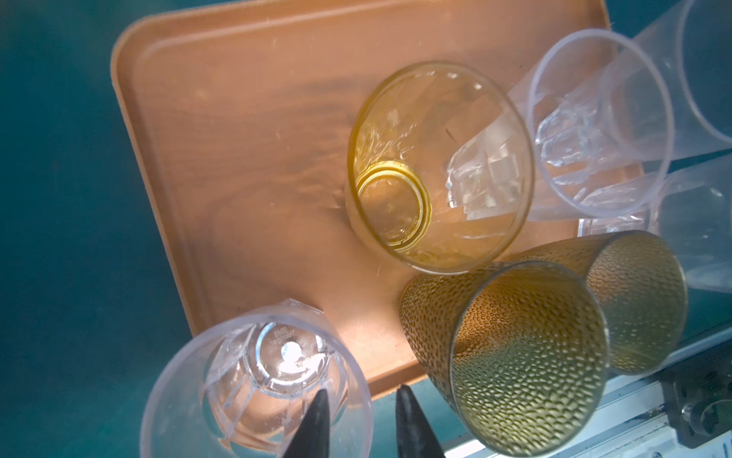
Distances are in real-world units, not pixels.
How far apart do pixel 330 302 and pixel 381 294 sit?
0.128 feet

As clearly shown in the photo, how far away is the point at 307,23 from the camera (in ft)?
0.616

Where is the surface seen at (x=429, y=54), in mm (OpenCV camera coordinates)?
(55, -147, 204)

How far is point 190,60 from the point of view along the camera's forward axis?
175 mm

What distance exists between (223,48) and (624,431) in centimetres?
44.7

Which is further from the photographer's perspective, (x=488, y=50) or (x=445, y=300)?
(x=488, y=50)

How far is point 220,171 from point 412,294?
0.503ft

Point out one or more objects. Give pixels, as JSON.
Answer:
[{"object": "clear glass", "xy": [257, 381]}]

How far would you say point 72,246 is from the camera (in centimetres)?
16.4

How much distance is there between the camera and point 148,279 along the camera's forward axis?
171mm

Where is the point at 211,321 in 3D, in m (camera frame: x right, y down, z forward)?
(-0.102, 0.045, 0.176)

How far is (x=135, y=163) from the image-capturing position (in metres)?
0.170

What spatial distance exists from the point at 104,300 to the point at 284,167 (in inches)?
5.57

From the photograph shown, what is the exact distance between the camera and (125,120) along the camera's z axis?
0.540 feet

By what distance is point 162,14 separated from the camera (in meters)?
0.169

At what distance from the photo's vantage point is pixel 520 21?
218 millimetres

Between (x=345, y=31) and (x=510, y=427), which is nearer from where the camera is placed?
(x=510, y=427)

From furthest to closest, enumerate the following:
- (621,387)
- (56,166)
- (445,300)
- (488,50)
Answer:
1. (621,387)
2. (488,50)
3. (56,166)
4. (445,300)
